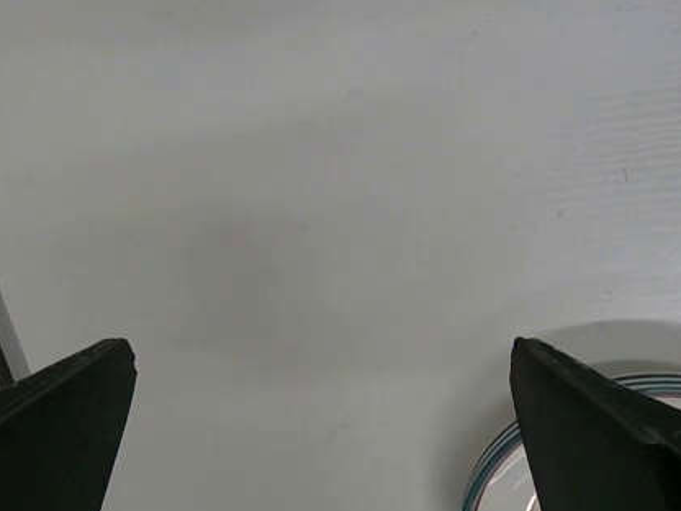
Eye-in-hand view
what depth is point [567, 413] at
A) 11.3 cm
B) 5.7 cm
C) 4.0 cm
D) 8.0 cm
A
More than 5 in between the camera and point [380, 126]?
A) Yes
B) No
A
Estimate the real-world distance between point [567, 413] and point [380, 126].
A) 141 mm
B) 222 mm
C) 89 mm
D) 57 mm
B
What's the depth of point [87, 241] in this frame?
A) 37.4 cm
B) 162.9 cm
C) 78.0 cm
A
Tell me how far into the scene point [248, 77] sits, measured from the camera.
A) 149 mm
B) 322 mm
B
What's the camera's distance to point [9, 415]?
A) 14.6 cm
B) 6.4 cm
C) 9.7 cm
C
